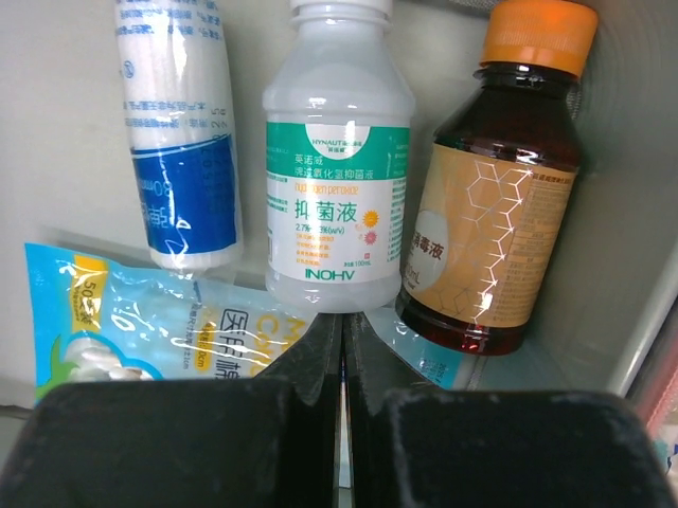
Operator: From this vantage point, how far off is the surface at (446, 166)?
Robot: 11.9 centimeters
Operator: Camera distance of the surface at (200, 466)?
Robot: 3.0 centimeters
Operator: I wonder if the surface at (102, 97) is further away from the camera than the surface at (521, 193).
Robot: Yes
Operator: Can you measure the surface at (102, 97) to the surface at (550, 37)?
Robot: 14.8 centimeters
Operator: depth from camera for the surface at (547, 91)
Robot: 11.2 centimeters
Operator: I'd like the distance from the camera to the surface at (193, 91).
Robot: 12.1 centimeters
